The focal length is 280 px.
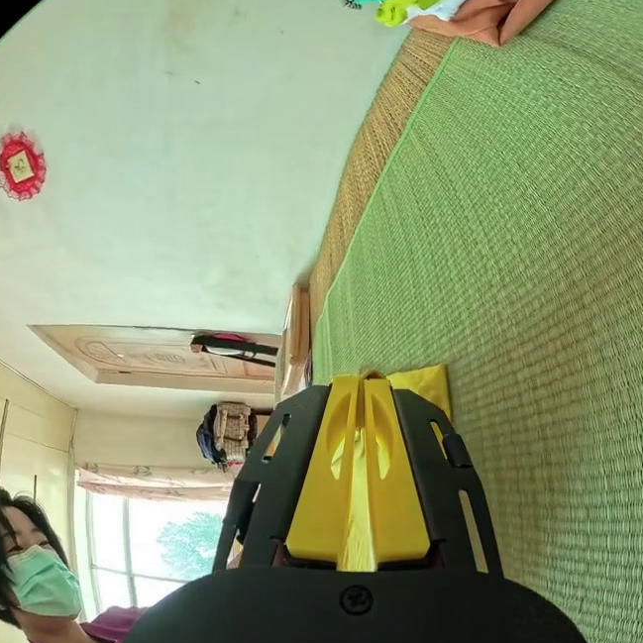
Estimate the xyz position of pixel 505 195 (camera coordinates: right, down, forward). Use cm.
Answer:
(12.6, -9.8, 16.5)

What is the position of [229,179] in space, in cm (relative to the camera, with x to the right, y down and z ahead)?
(-25.0, -39.0, 70.3)

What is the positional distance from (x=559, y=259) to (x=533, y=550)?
0.539ft

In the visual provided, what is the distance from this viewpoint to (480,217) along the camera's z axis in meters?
0.19

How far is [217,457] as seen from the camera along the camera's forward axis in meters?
2.13

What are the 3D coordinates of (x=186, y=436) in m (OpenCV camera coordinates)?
(-1.551, 1.199, 2.743)

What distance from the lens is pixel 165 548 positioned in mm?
2318

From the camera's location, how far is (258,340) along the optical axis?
4.748 feet

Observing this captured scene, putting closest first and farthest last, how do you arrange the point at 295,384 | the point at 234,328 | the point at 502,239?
the point at 502,239 < the point at 295,384 < the point at 234,328

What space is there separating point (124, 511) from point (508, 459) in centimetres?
406.2

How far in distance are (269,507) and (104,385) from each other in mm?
2779

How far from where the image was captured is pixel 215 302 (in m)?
1.18

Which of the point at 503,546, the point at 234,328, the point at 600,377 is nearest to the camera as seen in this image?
the point at 600,377

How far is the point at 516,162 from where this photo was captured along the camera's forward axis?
15.3 centimetres

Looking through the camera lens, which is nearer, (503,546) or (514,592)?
(514,592)

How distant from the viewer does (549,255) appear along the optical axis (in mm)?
125

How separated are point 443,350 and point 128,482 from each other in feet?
11.37

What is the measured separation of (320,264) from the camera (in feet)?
2.84

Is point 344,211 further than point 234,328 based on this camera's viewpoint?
No

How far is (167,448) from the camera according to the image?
2637mm

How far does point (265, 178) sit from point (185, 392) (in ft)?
6.64

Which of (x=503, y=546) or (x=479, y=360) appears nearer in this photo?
(x=503, y=546)

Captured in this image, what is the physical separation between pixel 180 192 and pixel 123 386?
204.3cm
